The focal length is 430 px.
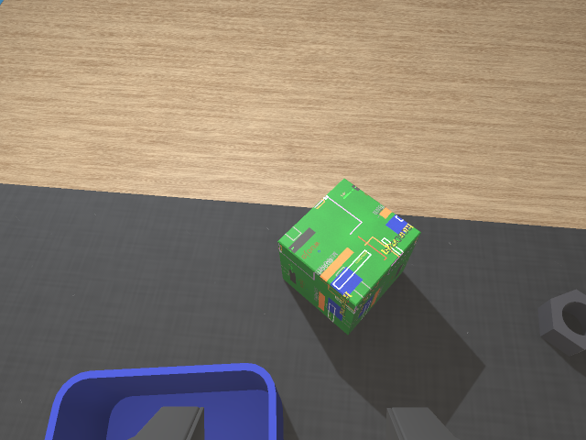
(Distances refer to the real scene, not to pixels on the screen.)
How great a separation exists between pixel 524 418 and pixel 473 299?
0.086 metres

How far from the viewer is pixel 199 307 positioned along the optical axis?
13.22 inches

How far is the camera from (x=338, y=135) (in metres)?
1.467

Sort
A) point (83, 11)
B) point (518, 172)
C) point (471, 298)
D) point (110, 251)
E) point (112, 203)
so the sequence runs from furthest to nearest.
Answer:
point (83, 11)
point (518, 172)
point (112, 203)
point (110, 251)
point (471, 298)

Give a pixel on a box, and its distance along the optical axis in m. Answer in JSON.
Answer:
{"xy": [346, 254], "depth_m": 0.281}

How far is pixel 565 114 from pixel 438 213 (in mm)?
645

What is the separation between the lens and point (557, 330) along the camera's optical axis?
296 mm

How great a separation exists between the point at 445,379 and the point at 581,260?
0.155 metres

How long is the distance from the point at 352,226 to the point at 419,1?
1.869 meters

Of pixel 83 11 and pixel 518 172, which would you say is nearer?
pixel 518 172

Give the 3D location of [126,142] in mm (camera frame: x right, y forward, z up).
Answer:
(-566, 1481, 264)

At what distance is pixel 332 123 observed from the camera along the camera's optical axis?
1.495 metres

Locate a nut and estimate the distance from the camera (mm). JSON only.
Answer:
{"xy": [582, 313], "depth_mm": 312}

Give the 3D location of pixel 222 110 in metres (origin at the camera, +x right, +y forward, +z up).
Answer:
(-0.253, 1.543, 0.391)

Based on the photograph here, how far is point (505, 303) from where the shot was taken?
1.077ft

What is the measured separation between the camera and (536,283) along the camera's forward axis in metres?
0.335

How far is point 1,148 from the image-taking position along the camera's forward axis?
4.873 feet

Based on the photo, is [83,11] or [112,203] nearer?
[112,203]

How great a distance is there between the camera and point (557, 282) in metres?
0.335
